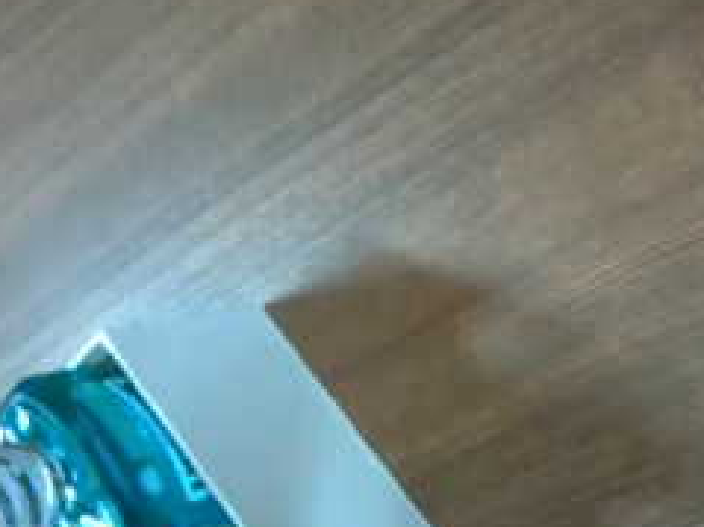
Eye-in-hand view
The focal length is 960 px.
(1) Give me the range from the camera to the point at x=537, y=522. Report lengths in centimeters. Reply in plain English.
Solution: The distance from the camera to the point at x=537, y=522 is 39.6 cm.
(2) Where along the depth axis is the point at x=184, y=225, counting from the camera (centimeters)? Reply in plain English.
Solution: The range from the camera to the point at x=184, y=225 is 48.0 cm.
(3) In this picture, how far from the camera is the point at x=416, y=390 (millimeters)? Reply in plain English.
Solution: Measured from the camera, the point at x=416, y=390 is 422 mm away.
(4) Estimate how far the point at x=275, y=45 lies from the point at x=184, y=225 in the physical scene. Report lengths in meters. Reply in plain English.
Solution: The point at x=184, y=225 and the point at x=275, y=45 are 0.098 m apart.
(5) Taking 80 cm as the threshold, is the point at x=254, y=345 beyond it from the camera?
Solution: No
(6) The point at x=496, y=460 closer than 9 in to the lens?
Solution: No
